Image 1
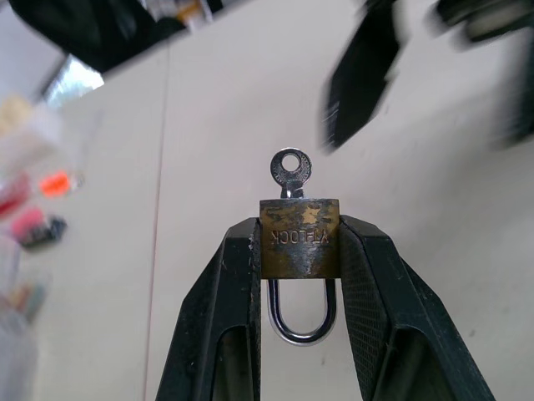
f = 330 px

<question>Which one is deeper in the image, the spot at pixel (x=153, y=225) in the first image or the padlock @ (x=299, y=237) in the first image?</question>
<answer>The spot at pixel (x=153, y=225) in the first image</answer>
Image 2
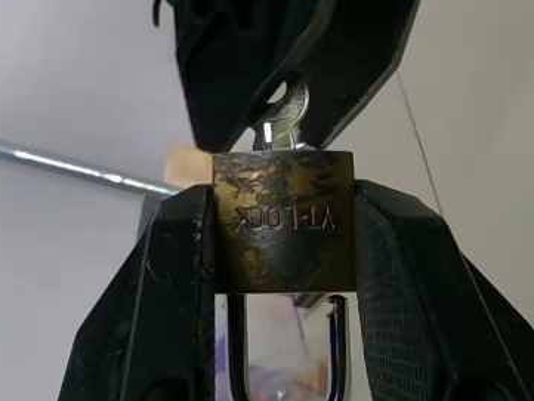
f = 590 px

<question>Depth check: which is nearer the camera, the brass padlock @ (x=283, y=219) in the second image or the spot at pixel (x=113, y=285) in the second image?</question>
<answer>The spot at pixel (x=113, y=285) in the second image</answer>
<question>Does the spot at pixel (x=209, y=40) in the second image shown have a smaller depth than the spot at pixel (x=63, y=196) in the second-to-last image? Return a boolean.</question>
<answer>True</answer>
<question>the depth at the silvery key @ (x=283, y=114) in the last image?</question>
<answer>Approx. 0.109 meters</answer>
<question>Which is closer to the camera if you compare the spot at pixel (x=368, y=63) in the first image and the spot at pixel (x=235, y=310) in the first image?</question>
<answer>The spot at pixel (x=235, y=310) in the first image</answer>
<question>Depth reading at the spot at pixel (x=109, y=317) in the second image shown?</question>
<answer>Approx. 0.069 meters</answer>
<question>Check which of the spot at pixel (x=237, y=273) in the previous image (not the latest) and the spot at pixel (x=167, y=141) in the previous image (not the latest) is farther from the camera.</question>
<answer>The spot at pixel (x=167, y=141) in the previous image (not the latest)</answer>
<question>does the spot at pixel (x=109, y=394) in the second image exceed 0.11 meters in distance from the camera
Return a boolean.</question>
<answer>False</answer>
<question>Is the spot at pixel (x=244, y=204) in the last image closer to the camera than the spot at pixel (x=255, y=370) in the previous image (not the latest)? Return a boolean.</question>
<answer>False</answer>
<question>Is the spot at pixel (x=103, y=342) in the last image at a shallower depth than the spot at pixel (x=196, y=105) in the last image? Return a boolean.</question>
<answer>True</answer>
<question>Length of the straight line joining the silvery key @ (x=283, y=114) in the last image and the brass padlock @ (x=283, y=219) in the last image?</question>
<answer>Approx. 0.023 meters</answer>
